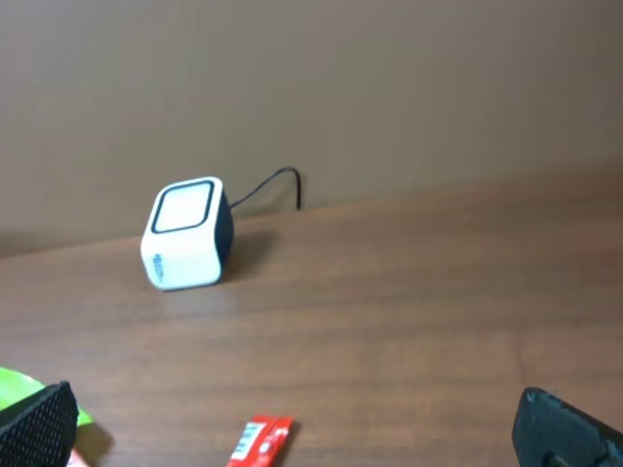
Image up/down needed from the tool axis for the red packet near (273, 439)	Down.
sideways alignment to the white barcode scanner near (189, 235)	Left by 5 inches.
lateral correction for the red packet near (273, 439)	Left.
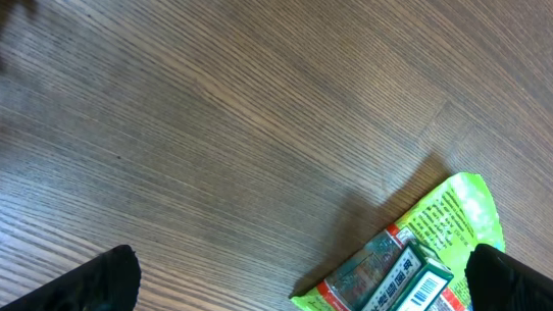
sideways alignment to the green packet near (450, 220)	Right by 5 inches.
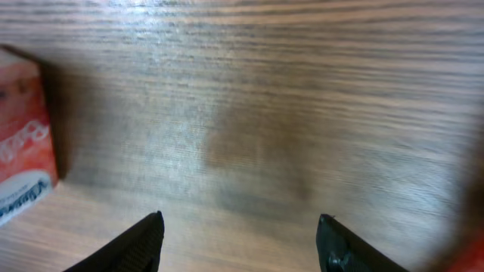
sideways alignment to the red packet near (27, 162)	Left by 4 inches.
